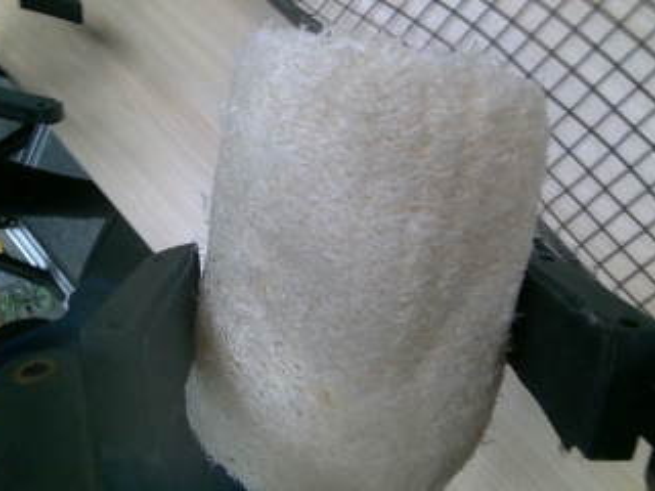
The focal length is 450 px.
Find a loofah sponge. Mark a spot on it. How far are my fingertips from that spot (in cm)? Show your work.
Where the fingertips would meet: pixel (341, 271), depth: about 11.2 cm
Loofah sponge: pixel (381, 168), depth: about 6.3 cm
Ahead = object depth - fingertip depth = 6.3 - 11.2 = -4.9 cm
Right of the fingertips: about 0.2 cm
Down from the fingertips: about -1.7 cm
Straight-line distance = sqrt(ahead^2 + right^2 + down^2) = sqrt((-4.9)^2 + 0.2^2 + (-1.7)^2) = 5.2 cm
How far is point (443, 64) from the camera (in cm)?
6.1
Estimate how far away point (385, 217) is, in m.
0.06
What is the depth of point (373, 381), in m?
0.07
